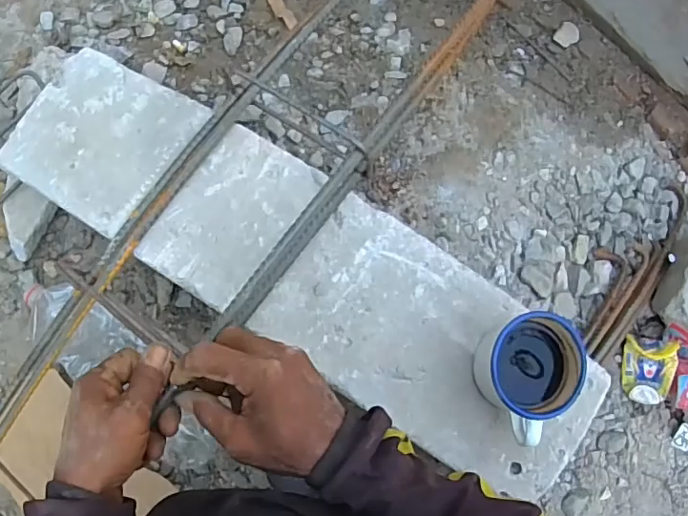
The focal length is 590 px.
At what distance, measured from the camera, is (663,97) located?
69.5 cm

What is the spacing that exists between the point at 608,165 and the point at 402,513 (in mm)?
558

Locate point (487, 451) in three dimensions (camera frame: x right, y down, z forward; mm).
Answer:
(123, 156, 461)

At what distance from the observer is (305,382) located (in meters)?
0.36

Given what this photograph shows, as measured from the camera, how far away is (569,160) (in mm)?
709

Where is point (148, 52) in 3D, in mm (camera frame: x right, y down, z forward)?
(-254, -288, 736)

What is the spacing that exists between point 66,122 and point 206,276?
0.21 m

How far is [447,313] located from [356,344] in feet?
0.26

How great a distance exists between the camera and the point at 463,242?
2.281 feet

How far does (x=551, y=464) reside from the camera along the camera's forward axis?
0.46 meters

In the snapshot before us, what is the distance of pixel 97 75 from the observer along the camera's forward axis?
51.1cm

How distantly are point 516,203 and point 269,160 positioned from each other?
0.34m

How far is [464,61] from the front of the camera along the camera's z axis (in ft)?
2.35

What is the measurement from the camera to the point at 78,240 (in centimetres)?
69.7

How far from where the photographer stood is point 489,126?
0.71 metres

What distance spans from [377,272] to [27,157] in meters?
0.34

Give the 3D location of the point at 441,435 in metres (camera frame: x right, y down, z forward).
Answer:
(0.082, 0.142, 0.462)
